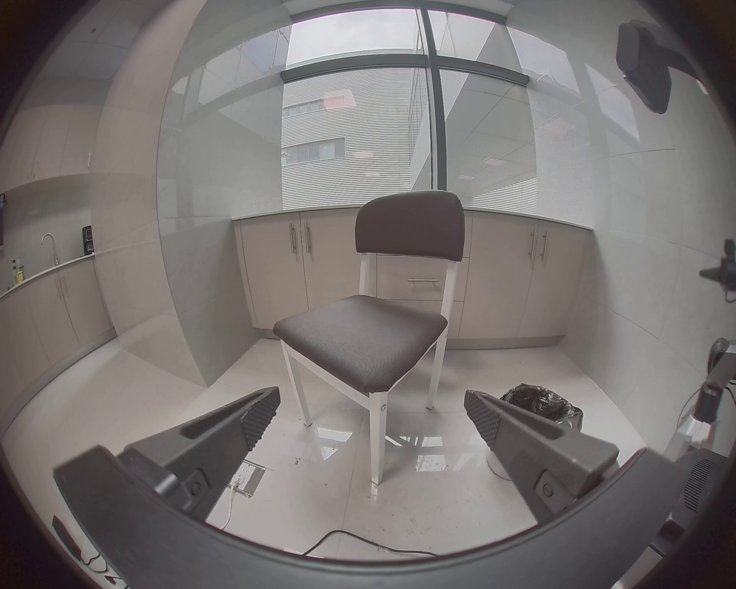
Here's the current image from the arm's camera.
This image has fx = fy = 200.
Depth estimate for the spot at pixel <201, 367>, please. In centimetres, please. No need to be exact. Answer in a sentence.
Judging by eye, the spot at pixel <201, 367> is 75 cm from the camera.

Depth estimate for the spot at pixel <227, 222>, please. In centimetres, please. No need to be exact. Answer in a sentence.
Judging by eye, the spot at pixel <227, 222> is 89 cm from the camera.

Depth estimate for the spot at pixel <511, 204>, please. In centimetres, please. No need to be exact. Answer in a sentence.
Judging by eye, the spot at pixel <511, 204> is 120 cm from the camera.

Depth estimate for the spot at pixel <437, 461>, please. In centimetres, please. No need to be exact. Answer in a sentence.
Judging by eye, the spot at pixel <437, 461> is 51 cm from the camera.

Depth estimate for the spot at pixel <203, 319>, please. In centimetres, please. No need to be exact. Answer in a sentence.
Judging by eye, the spot at pixel <203, 319> is 77 cm from the camera.

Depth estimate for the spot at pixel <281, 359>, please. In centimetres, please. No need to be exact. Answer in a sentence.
Judging by eye, the spot at pixel <281, 359> is 105 cm from the camera.

